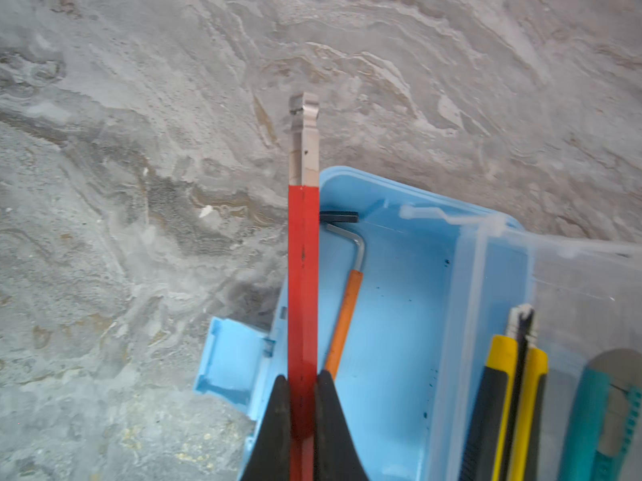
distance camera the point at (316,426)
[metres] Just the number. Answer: 0.073
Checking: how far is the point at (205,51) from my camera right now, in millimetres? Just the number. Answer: 243
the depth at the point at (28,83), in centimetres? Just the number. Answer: 21.0
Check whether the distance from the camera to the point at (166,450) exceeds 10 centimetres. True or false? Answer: true
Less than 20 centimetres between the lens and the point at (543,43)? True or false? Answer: false
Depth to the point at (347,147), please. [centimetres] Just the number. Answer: 25.7
